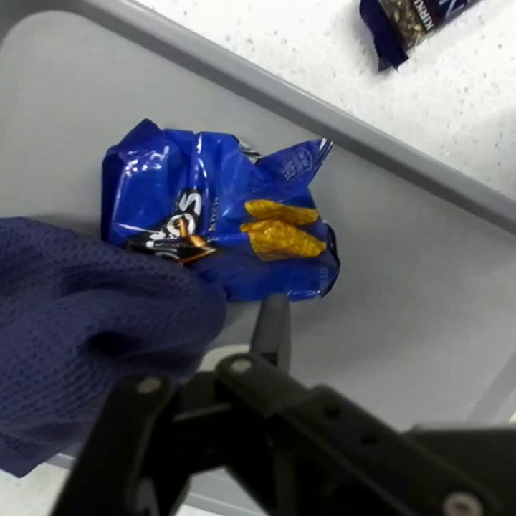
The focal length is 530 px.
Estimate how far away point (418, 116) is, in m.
0.316
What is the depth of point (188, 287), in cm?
27.3
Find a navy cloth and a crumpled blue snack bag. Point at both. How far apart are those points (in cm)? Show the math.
Navy cloth: at (34, 322), depth ≈ 23.6 cm
Crumpled blue snack bag: at (190, 201), depth ≈ 26.9 cm
Difference across the image ≈ 8.4 cm
Depth difference = 26.9 − 23.6 = 3.3 cm
Distance = √(difference across the image² + depth difference²) = √(8.4² + 3.3²) = 9.0 cm
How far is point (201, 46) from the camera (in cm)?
28.1
